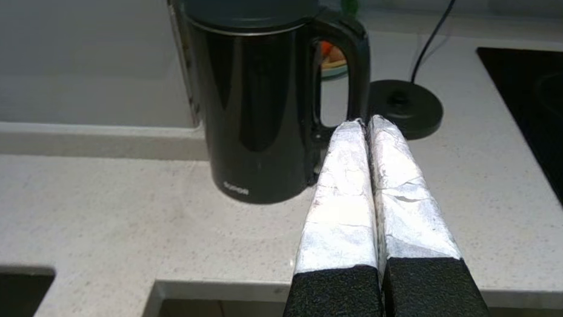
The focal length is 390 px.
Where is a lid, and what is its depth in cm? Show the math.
Location: (236, 3)
Edge pixels: (183, 3), (318, 3)
Size in the image = 318 − 183 = 135 px
Physical size ≈ 12.3 cm
Depth = focal length × physical size / size in the image = 390 × 12.3 / 135 = 35.5 cm
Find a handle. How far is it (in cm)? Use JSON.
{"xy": [338, 28], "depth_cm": 35.0}
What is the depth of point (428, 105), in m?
0.621
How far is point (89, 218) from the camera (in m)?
0.455
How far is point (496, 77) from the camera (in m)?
0.719
